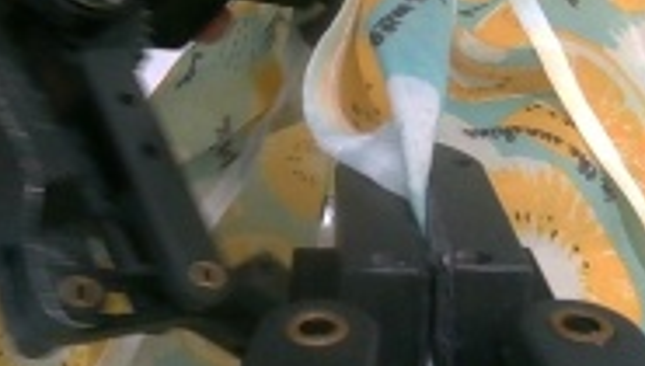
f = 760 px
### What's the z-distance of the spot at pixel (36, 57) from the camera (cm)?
Close to 13.2cm.

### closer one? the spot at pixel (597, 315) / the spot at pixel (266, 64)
The spot at pixel (597, 315) is the nearer one.

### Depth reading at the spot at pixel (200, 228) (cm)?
I'd say 11.7cm.

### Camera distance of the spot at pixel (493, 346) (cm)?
Roughly 7.9cm.

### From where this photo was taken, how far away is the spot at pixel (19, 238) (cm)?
Looks like 12.0cm.

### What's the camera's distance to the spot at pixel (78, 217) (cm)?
Roughly 12.7cm.

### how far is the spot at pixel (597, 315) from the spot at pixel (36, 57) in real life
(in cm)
My estimate is 10.2cm.

